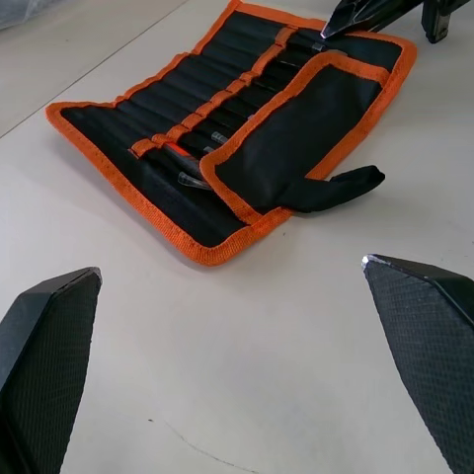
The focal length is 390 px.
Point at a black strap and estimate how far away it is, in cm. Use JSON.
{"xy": [306, 195], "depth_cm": 21.0}
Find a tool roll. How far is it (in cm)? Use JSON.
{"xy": [225, 143], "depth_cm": 23.9}
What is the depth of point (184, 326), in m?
0.18
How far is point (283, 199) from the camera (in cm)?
21.3
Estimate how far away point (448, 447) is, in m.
0.07
